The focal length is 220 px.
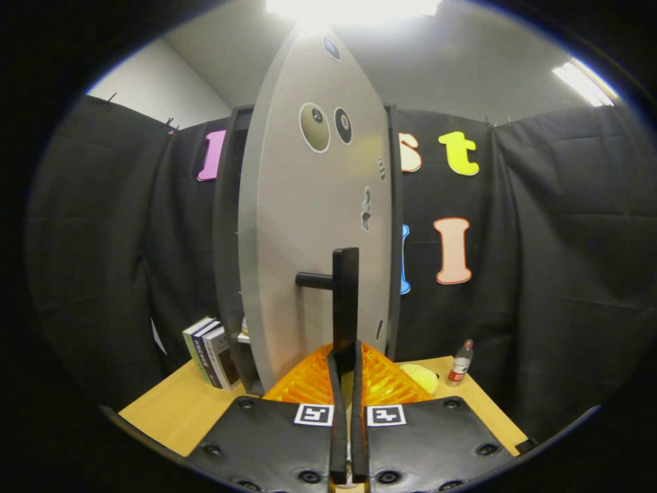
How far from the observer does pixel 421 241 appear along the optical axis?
540 millimetres

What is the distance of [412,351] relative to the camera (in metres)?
0.553

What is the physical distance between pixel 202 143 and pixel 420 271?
76.8 centimetres

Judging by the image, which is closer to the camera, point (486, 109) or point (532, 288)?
point (532, 288)

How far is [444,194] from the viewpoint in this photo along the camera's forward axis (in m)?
0.534

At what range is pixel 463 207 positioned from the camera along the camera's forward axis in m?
0.532

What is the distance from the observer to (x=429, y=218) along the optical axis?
1.760 feet

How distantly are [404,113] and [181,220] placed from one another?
0.732 metres

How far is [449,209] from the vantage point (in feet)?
1.751

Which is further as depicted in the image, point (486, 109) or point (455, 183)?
point (486, 109)

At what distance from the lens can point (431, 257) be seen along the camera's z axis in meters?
0.541

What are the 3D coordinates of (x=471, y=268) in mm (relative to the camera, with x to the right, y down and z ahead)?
(397, 69, 535)

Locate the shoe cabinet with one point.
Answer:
[228,239]

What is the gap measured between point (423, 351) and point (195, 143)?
39.65 inches

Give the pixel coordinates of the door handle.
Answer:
[344, 302]

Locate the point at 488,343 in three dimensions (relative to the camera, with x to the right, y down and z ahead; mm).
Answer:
(519, 367, 534)

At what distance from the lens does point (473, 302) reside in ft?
1.766

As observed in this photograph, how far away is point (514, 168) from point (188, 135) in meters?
1.057
